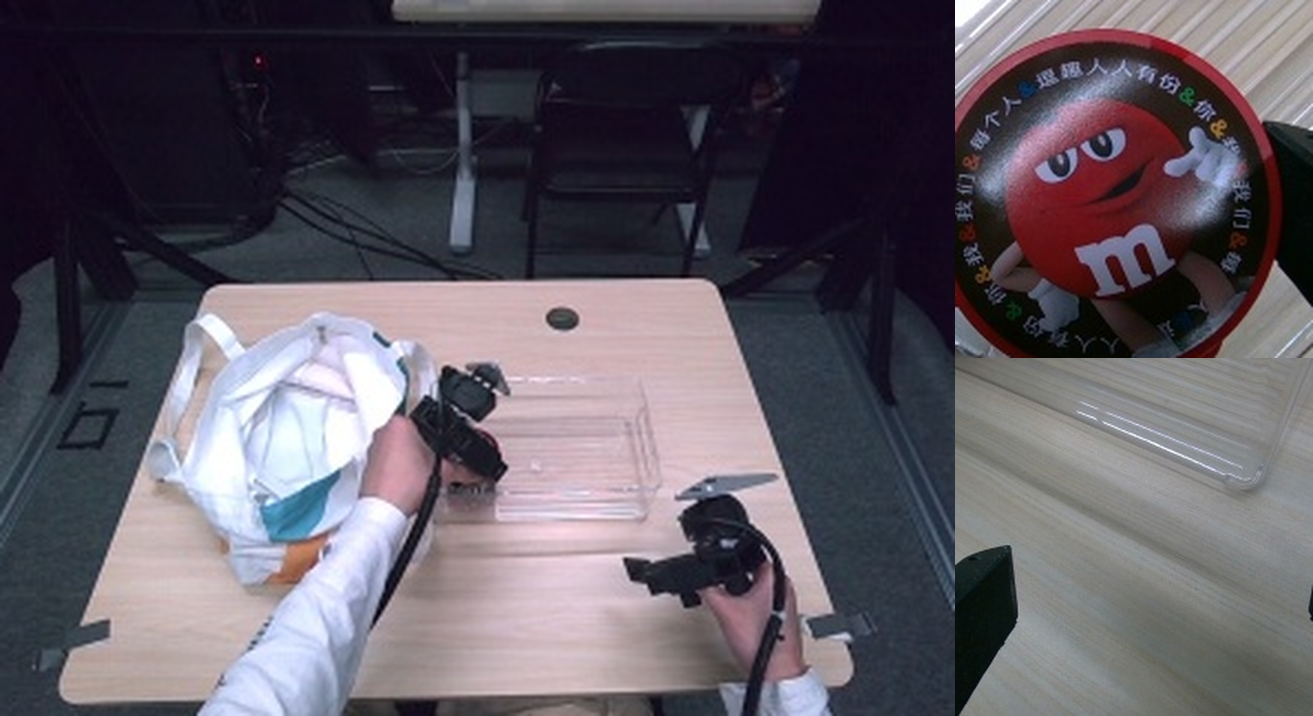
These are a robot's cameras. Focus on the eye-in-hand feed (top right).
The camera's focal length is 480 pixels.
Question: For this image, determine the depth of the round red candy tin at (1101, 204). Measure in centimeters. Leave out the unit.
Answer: 7.6

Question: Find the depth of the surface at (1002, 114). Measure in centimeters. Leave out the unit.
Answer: 7.7

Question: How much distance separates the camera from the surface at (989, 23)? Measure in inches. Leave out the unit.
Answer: 6.6

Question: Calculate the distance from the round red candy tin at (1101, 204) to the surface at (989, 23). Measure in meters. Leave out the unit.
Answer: 0.120

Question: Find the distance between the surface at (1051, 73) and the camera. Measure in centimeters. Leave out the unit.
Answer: 7.7

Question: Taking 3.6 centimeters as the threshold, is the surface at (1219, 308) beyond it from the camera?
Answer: Yes

